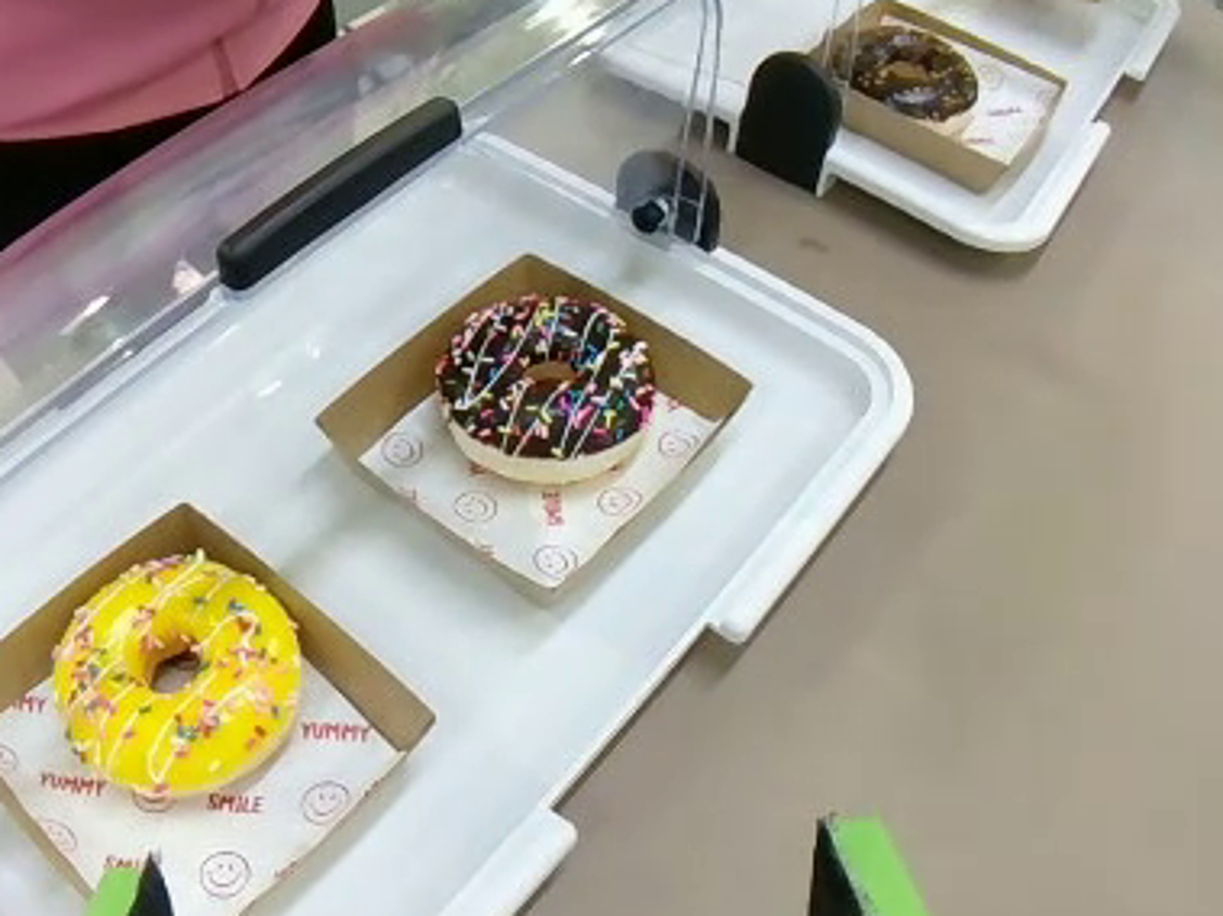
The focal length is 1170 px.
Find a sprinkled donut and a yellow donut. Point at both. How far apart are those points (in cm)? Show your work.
Sprinkled donut: pixel (543, 382), depth ≈ 48.5 cm
Yellow donut: pixel (192, 736), depth ≈ 40.1 cm
Gap across the image ≈ 18.6 cm
Depth gap = 48.5 - 40.1 = 8.4 cm
Distance = sqrt(gap across the image^2 + depth gap^2) = sqrt(18.6^2 + 8.4^2) = 20.4 cm
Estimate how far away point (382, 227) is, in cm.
59.8
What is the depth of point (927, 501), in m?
0.501
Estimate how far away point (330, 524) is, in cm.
49.0
